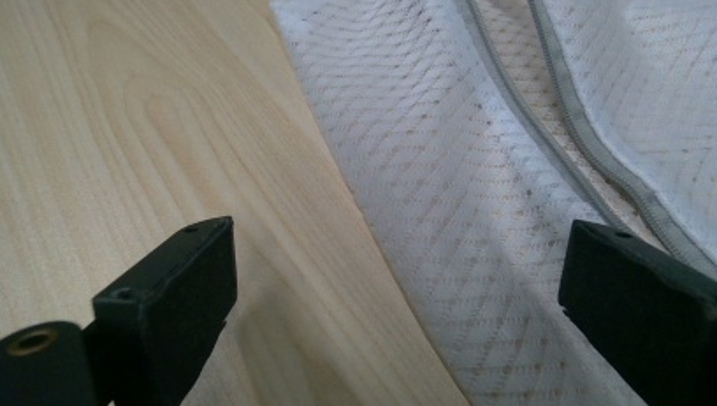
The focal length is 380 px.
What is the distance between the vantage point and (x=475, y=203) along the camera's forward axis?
0.383 feet

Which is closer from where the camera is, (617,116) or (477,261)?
(477,261)

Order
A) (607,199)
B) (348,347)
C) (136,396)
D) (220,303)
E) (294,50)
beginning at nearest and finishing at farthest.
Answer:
1. (136,396)
2. (220,303)
3. (348,347)
4. (607,199)
5. (294,50)

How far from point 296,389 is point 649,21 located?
0.609 ft

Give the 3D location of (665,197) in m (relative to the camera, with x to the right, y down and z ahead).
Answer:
(0.093, -0.002, 0.115)

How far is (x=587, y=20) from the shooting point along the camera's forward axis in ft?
0.433

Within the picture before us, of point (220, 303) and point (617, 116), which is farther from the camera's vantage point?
point (617, 116)

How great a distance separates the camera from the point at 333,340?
10.0 centimetres

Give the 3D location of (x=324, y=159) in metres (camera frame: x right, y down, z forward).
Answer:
(-0.011, -0.014, 0.126)

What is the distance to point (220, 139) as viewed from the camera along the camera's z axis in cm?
12.9

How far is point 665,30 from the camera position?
14.9 cm

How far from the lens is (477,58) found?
13.6 centimetres

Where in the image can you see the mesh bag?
(480, 171)

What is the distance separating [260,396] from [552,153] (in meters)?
0.110

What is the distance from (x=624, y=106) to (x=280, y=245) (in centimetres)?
12.8

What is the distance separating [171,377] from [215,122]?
9.3 cm

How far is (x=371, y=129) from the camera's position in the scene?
0.127m

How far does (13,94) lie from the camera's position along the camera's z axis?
13.7 centimetres
